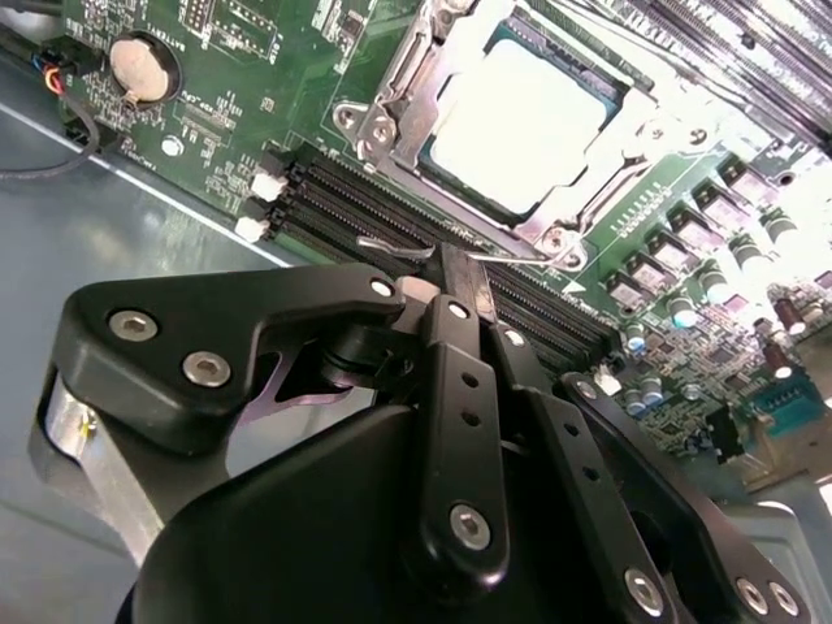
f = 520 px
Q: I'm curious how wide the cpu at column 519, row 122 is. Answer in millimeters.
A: About 42 mm
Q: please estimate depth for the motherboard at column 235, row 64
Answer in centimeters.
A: About 16.8 cm
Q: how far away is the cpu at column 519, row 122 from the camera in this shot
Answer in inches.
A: About 6.1 in
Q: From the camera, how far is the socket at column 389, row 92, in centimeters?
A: About 15.8 cm
